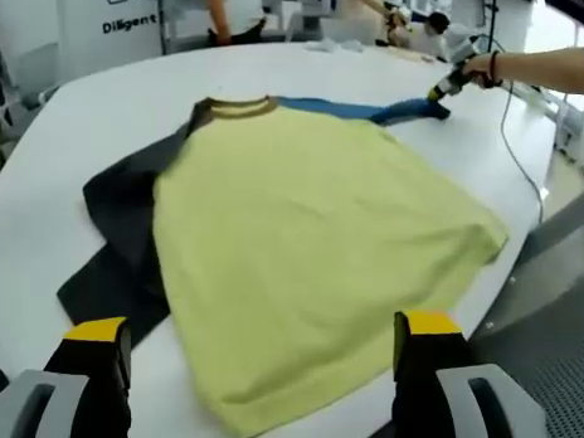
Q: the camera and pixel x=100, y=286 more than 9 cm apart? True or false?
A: true
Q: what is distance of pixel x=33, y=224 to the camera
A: 19.5 cm
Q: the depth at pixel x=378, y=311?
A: 17.9 cm
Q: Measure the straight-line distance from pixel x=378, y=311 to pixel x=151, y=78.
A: 73.8 cm
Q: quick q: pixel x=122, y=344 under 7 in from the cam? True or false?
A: true
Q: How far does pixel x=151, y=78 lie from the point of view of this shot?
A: 57.7 cm
